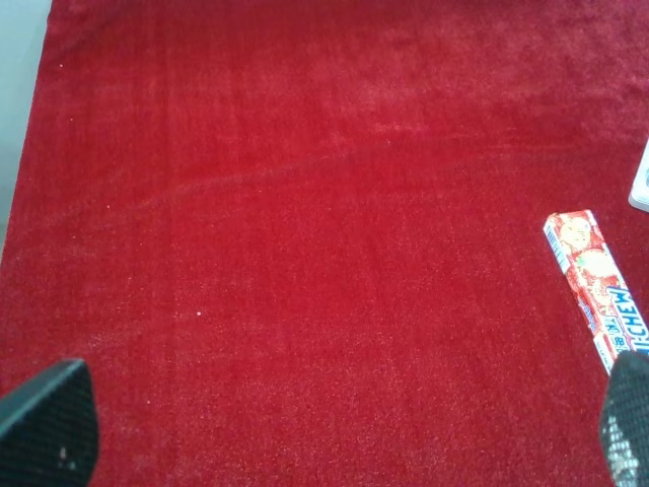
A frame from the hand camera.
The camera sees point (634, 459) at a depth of 3.5 in.
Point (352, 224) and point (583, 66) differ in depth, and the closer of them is point (352, 224).
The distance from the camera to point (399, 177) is 18.2 in.
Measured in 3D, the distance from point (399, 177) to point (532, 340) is 6.0 in.
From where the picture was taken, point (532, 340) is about 15.4 in away.
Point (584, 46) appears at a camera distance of 21.1 in.
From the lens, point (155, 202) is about 17.9 in away.
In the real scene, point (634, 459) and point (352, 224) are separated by 14.0 in, point to point.
